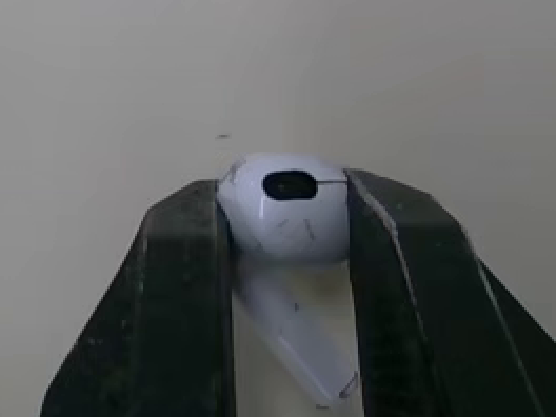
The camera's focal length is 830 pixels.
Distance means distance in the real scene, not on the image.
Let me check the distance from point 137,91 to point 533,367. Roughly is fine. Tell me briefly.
Close to 6 cm.
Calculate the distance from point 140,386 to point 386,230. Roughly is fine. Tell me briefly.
The distance is about 3 cm.
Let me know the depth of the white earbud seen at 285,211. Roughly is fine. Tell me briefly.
9 cm.
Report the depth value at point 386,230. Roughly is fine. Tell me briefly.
8 cm from the camera.
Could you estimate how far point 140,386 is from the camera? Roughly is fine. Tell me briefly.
Point 140,386 sits about 7 cm away.
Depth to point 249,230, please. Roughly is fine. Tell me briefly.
About 9 cm from the camera.
